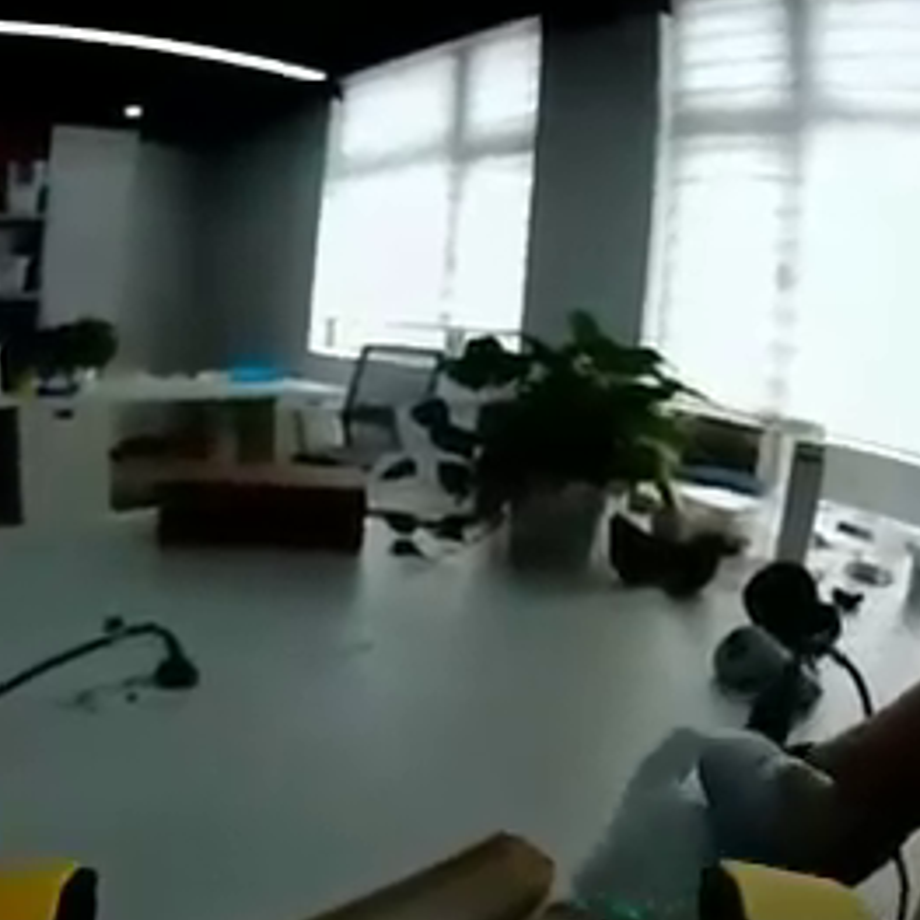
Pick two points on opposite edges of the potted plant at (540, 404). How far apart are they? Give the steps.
Physical size ~ 31.1 cm
Opposite edges: (486, 340), (615, 492)
Size in the image = sqrt((615 - 486)**2 + (492 - 340)**2) = 199 px
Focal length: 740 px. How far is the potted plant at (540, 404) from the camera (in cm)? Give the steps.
Distance from the camera = focal length * physical size / size in the image = 740 * 31.1 / 199 = 115.6 cm
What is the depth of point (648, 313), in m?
2.920
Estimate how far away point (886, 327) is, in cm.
221.6
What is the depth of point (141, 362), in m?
5.604
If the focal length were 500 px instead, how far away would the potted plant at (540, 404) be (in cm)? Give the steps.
Distance from the camera = focal length * physical size / size in the image = 500 * 31.1 / 199 = 78.1 cm
